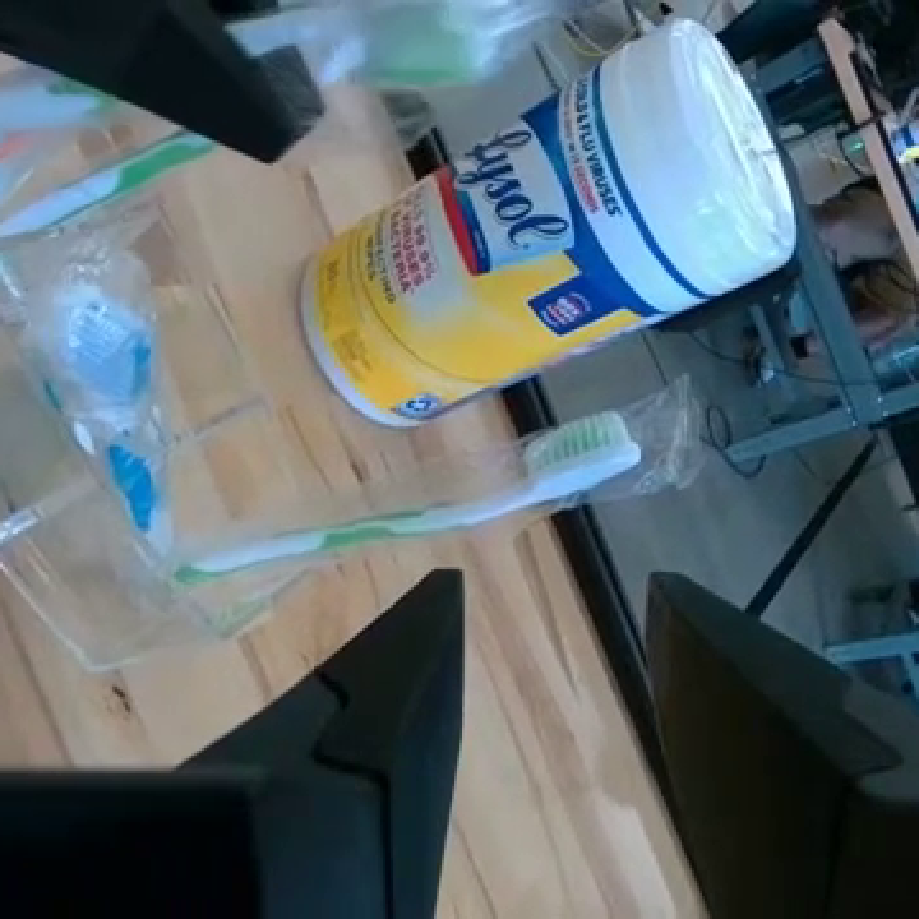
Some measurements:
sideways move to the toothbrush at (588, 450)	Right 0.016 m.
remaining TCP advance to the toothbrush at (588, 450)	0.094 m.
